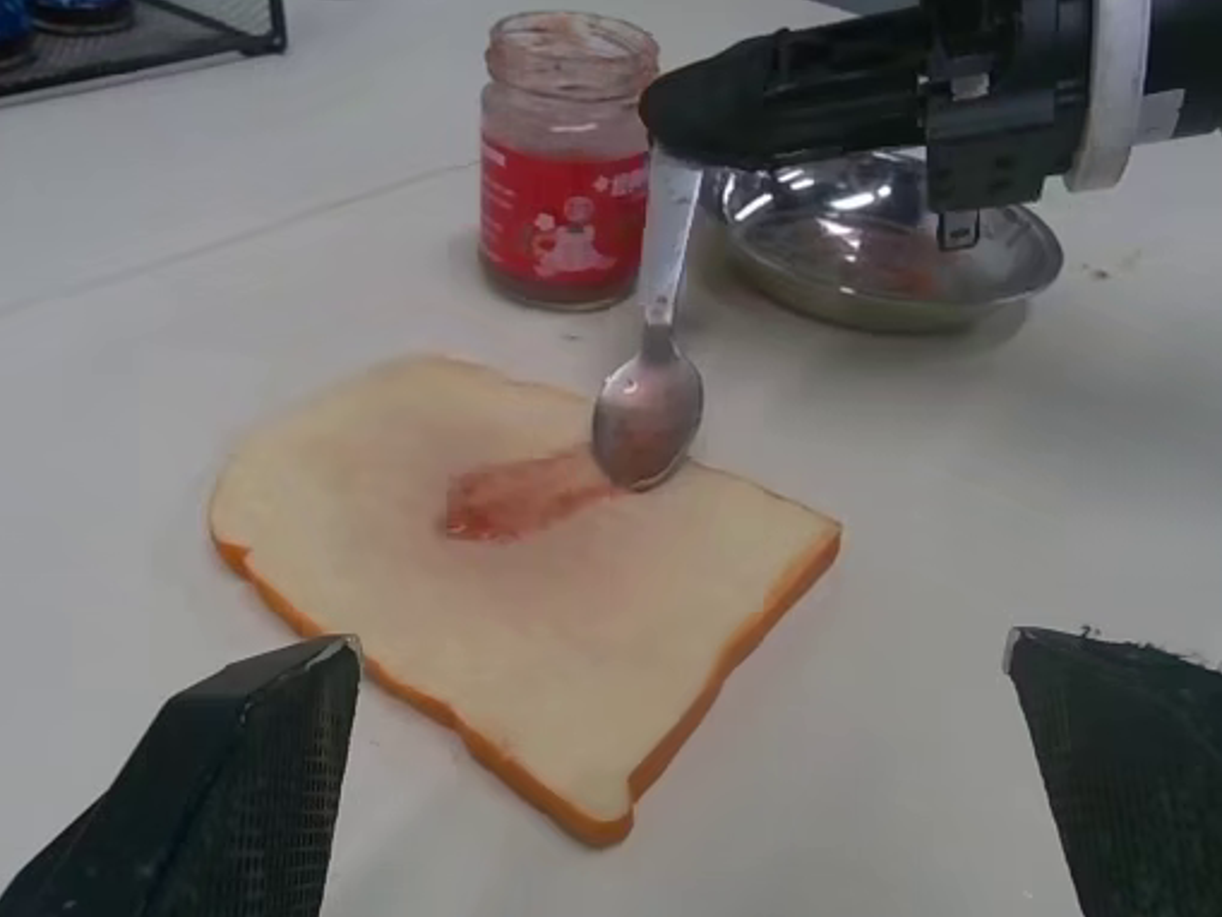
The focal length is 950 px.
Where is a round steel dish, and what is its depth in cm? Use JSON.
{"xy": [887, 236], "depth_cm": 38.0}
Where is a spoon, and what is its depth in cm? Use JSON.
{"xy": [651, 416], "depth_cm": 23.9}
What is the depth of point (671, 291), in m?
0.263
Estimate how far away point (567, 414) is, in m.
0.264
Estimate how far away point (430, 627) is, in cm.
20.4
